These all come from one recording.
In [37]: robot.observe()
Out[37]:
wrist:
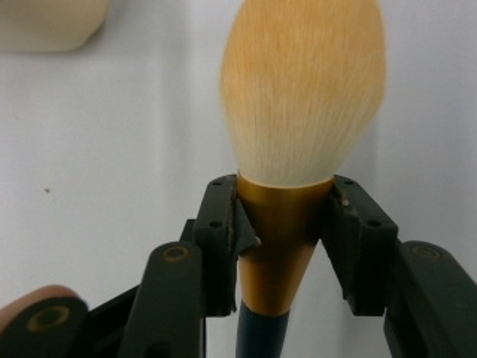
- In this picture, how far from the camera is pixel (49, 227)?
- 14 cm.
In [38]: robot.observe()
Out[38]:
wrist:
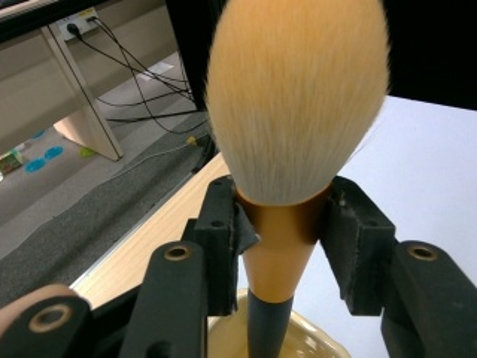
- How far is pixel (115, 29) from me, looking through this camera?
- 139 cm.
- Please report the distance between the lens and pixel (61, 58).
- 125 cm.
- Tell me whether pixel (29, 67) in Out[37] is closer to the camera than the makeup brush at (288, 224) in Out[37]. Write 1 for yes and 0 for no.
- 0
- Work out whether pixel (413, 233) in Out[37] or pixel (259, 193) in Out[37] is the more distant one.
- Pixel (413, 233) in Out[37].
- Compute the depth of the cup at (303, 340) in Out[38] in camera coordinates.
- 17 cm.
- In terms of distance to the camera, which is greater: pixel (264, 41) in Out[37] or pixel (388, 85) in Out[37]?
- Pixel (388, 85) in Out[37].
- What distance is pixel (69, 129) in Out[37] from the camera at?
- 14 cm.
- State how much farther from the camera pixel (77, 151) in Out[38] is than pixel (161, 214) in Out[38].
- 130 cm.
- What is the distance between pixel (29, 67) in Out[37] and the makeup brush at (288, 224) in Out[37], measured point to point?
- 13 cm.
